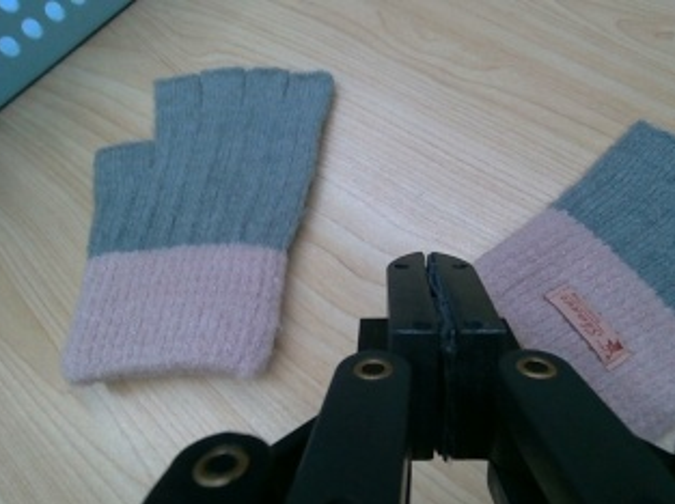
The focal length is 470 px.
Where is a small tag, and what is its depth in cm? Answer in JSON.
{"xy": [570, 304], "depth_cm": 17.8}
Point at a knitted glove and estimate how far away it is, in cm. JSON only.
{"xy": [199, 190], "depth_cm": 20.3}
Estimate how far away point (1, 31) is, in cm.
22.9
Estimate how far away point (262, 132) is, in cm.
21.6
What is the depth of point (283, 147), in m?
0.213
